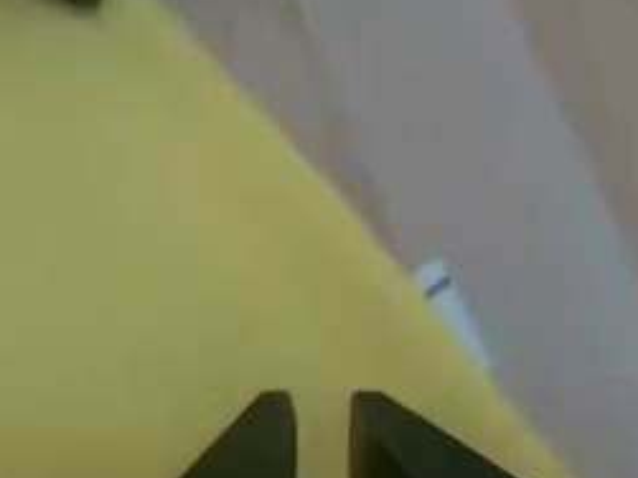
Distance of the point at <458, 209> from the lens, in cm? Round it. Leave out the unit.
16
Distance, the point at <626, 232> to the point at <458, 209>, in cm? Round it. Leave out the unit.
3
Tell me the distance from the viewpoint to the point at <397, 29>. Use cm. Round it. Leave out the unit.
17
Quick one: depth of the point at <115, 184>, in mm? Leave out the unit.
146
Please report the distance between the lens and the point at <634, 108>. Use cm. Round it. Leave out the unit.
17
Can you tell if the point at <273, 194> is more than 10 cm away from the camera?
yep
